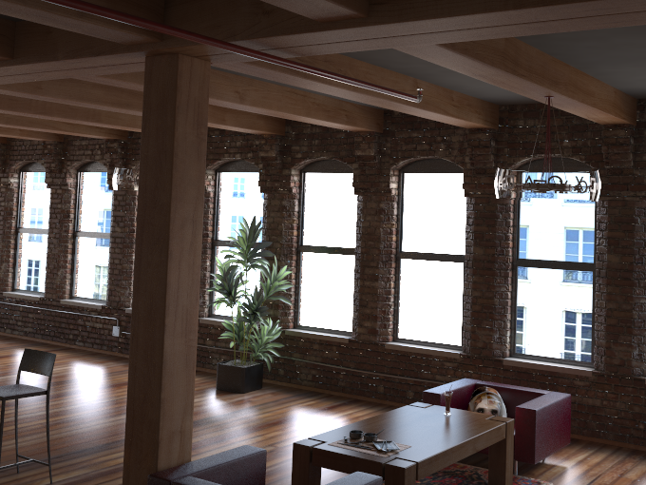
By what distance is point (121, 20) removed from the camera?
398cm

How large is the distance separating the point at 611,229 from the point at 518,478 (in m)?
2.69

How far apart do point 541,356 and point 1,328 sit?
30.1ft

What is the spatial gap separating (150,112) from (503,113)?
479cm

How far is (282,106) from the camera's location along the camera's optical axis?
8.27 meters

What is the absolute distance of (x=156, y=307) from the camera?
17.0ft

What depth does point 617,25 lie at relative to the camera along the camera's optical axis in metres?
3.88

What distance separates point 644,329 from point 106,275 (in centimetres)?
796

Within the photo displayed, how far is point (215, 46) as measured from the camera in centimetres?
450

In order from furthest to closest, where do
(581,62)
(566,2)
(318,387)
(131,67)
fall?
(318,387) > (581,62) > (131,67) > (566,2)

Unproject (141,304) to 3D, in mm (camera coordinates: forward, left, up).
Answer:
(5266, 1112, -375)

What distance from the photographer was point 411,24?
4061mm

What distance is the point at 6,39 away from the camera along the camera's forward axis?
579 centimetres

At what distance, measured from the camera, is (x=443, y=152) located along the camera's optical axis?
30.6ft

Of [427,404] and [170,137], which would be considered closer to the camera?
[170,137]

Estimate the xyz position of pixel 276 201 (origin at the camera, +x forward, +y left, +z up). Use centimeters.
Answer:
(1078, 59, 53)

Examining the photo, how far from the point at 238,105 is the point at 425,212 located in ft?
9.59

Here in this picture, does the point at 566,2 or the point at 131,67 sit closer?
the point at 566,2

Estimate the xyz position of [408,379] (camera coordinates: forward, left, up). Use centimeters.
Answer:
(967, -98, -154)

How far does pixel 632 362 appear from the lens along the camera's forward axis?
26.9 feet

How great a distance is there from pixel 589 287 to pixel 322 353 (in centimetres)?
337

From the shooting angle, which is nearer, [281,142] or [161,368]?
[161,368]

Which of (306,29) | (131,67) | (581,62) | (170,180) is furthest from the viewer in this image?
(581,62)
